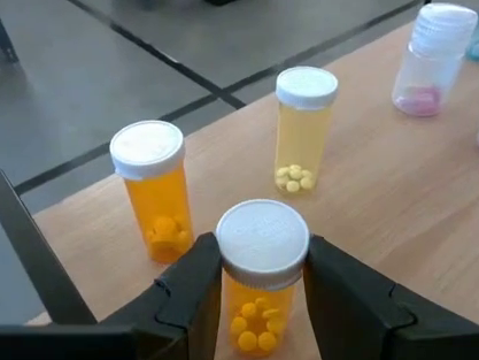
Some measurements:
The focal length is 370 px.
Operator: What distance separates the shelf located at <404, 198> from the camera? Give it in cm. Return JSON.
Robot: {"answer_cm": 19}
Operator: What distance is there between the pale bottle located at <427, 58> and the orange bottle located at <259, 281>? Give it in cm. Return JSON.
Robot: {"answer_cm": 20}
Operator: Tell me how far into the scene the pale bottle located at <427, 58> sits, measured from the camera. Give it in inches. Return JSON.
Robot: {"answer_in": 9}
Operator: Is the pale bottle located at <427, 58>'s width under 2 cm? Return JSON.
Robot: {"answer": false}
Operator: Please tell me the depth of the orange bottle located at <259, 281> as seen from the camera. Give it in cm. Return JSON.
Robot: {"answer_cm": 10}
